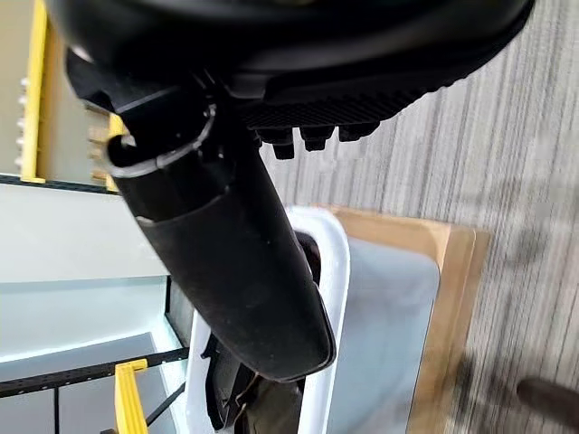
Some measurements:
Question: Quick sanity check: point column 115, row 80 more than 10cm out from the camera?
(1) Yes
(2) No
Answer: (2) No

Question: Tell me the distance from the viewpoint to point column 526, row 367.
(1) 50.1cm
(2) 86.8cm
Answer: (1) 50.1cm

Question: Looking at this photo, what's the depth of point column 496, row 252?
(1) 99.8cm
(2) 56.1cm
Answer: (2) 56.1cm

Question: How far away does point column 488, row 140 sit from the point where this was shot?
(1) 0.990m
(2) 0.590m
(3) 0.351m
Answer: (2) 0.590m

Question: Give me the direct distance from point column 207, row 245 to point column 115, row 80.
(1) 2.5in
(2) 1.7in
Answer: (2) 1.7in

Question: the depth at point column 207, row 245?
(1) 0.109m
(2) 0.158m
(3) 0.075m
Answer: (3) 0.075m

